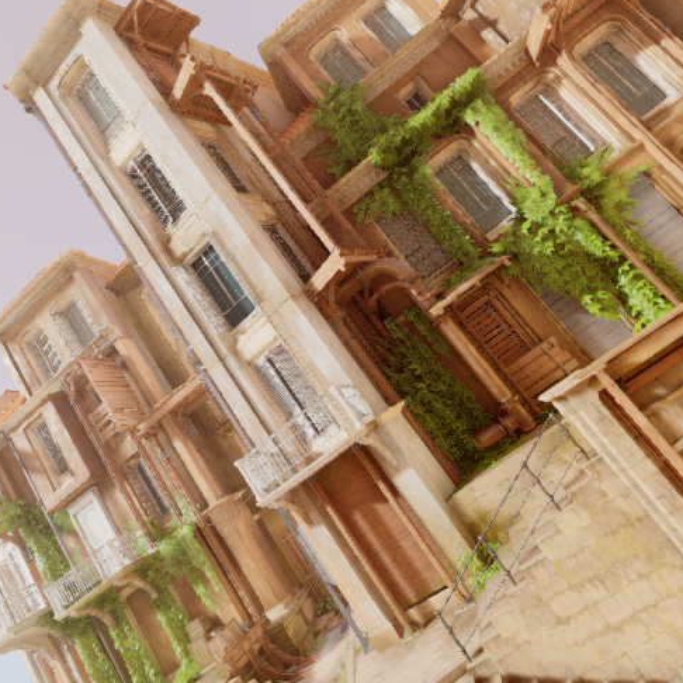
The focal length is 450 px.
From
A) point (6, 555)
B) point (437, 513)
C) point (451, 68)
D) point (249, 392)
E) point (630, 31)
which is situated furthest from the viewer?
point (6, 555)

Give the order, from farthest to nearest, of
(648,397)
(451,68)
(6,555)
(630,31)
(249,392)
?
(6,555) → (451,68) → (630,31) → (249,392) → (648,397)

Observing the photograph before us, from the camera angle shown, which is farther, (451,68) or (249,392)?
(451,68)

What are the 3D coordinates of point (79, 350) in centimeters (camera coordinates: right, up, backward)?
(-1127, -41, -1869)

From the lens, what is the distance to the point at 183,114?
15.2m

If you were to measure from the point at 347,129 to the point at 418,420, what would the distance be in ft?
36.5

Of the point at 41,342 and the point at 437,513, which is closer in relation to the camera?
the point at 437,513

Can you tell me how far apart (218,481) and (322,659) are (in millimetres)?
7402

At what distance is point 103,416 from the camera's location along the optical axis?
1835 cm

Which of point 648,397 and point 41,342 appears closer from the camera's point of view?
point 648,397

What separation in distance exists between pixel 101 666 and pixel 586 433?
19.6 metres

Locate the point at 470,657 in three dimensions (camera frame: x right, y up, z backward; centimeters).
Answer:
(231, -572, -795)

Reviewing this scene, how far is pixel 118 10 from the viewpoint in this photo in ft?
50.3

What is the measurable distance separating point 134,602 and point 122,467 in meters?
5.29

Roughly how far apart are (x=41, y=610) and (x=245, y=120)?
68.9 feet

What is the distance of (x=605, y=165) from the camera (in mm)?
13138

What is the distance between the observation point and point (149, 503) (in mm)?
17384

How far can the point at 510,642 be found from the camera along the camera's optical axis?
25.0 feet

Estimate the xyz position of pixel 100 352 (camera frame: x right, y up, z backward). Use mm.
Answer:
(-10073, -455, -18209)

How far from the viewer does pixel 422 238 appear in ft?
47.2

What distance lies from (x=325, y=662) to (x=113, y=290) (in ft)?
56.3

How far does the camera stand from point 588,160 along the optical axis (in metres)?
13.4

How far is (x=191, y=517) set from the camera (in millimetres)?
16303
